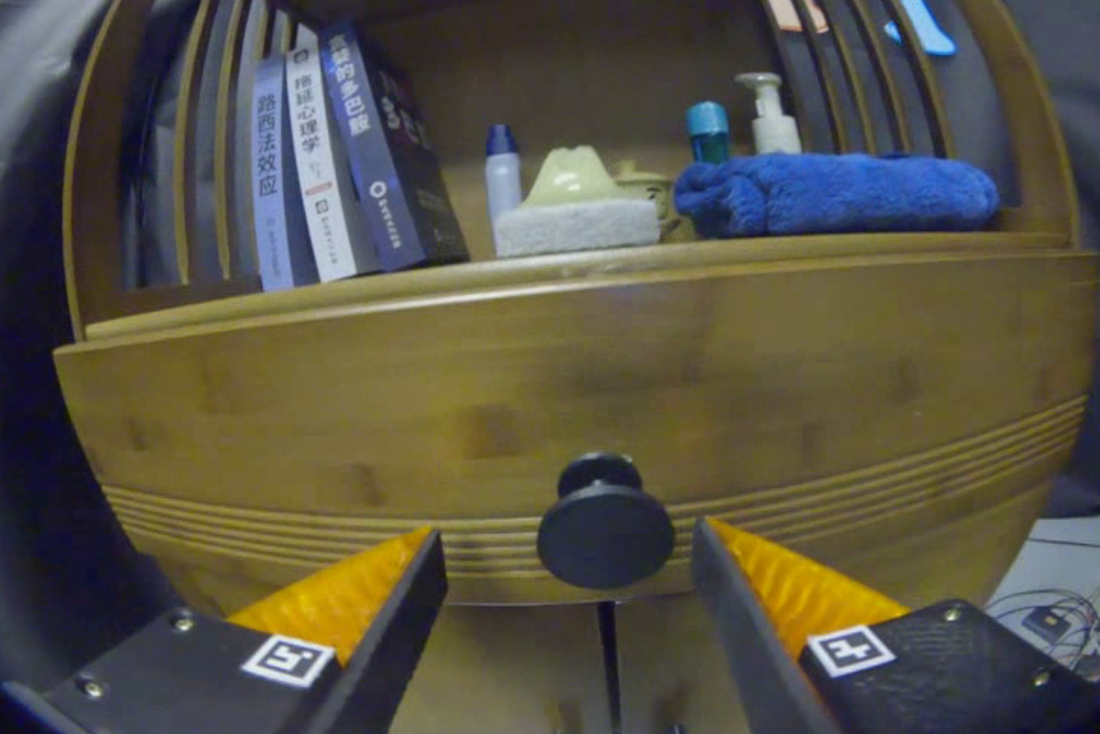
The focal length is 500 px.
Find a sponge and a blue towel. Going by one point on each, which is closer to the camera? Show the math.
Sponge: at (616, 222), depth ≈ 20.1 cm
Blue towel: at (758, 195), depth ≈ 22.6 cm
Comparison: 20.1 < 22.6
Answer: sponge
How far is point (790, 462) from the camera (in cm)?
16.6
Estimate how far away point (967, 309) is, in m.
0.155
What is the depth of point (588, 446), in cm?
16.5
